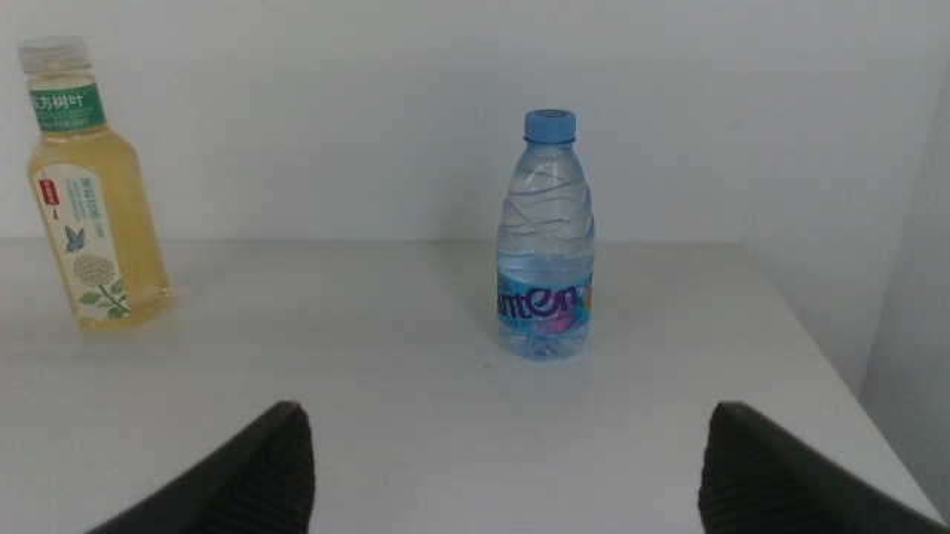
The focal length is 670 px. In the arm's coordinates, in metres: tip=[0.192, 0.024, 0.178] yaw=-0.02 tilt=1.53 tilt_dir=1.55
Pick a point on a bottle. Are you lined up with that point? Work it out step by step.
Bottle: pixel (83, 171)
Spot straight below the gripper: below the image
Error right in the image ≈ -0.273 m
Error up in the image ≈ 0.348 m
Image right, in the arm's axes = (cos(yaw), sin(yaw)) = (cos(-0.02), sin(-0.02)) = (1.000, -0.020)
Image up, in the arm's axes = (-sin(yaw), cos(yaw)) = (0.020, 1.000)
Move = error right × image right + error up × image up = -0.273 × (1.000, -0.020) + 0.348 × (0.020, 1.000) = (-0.266, 0.353) m
Target = tip + move = (0.192, 0.024) + (-0.266, 0.353) = (-0.074, 0.377) m
Length of the move = √((-0.266)² + 0.353²) = 0.442 m
Lined up (within 0.02 m)? 0.442 ≥ 0.02, so no
